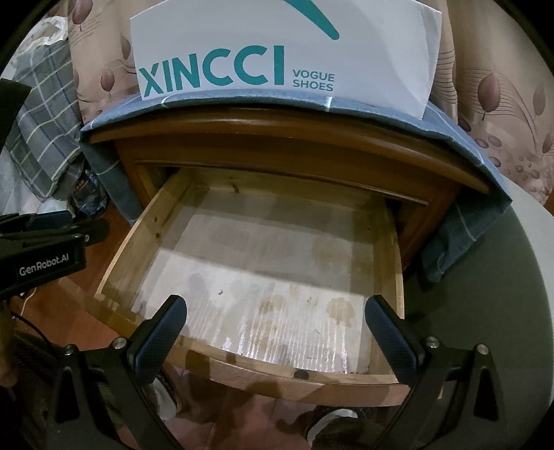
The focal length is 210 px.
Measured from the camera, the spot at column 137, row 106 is 14 centimeters away.
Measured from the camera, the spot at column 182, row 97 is 13 centimeters away.
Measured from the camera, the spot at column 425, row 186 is 17 centimeters away.
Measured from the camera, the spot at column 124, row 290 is 24 centimeters away.
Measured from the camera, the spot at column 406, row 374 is 6 centimeters away.
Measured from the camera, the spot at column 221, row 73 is 15 centimeters away.
